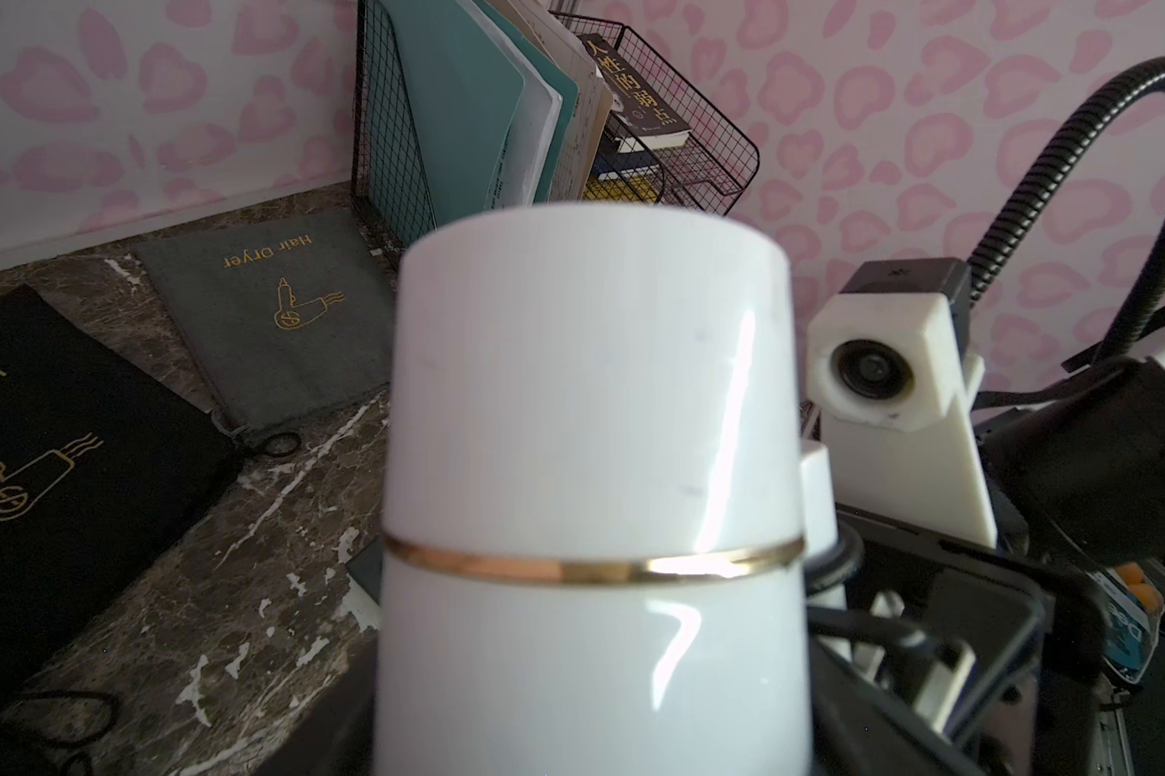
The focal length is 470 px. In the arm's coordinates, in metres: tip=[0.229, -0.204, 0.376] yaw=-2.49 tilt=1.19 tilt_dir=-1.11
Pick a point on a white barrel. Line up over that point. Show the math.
White barrel: at (587, 447)
Where the gripper would land: (588, 621)
Offset right in the image ≈ -0.022 m
Offset up in the image ≈ 0.009 m
Image right, in the arm's axes = (cos(yaw), sin(yaw)) = (cos(-2.49), sin(-2.49)) = (-0.795, -0.606)
Image up, in the arm's axes = (-sin(yaw), cos(yaw)) = (0.606, -0.795)
Move = offset right × image right + offset up × image up = -0.022 × (-0.795, -0.606) + 0.009 × (0.606, -0.795) = (0.023, 0.006) m
New position = tip + move = (0.229, -0.204) + (0.023, 0.006) = (0.252, -0.198) m
Length of the move = √(0.023² + 0.006²) = 0.024 m
Lined up to begin with (within 0.02 m)? 0.024 ≥ 0.02, so no
